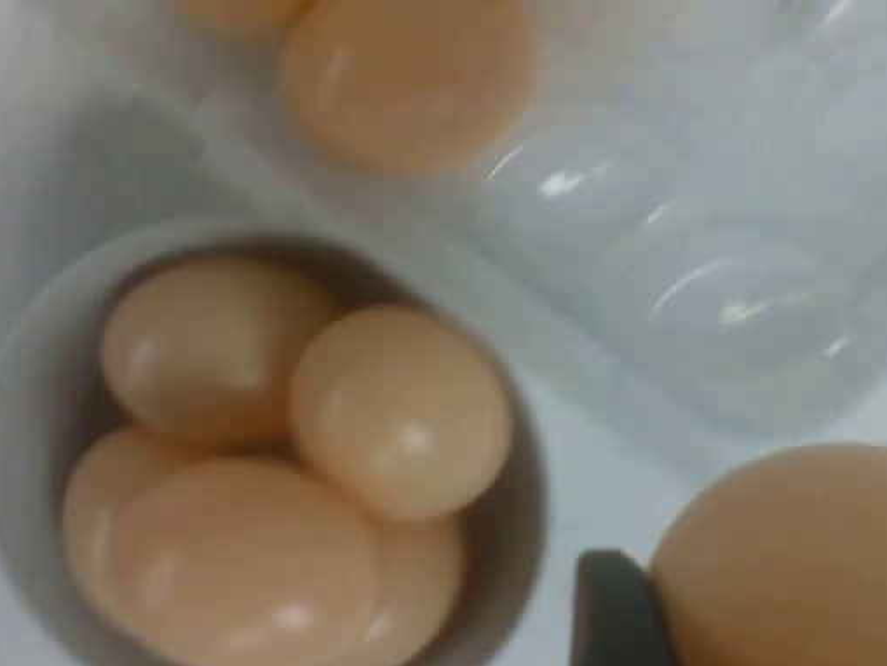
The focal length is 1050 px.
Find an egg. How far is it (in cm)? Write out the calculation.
Location: (401, 410)
Endpoints: (311, 344), (493, 481)
Size in the image = sqrt((493 - 311)**2 + (481 - 344)**2) = 228 px
True size ~ 4.7 cm
Depth = focal length * true size / size in the image = 1050 * 4.7 / 228 = 21.6 cm
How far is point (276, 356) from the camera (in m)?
0.219
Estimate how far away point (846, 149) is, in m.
0.231
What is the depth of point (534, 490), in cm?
24.0
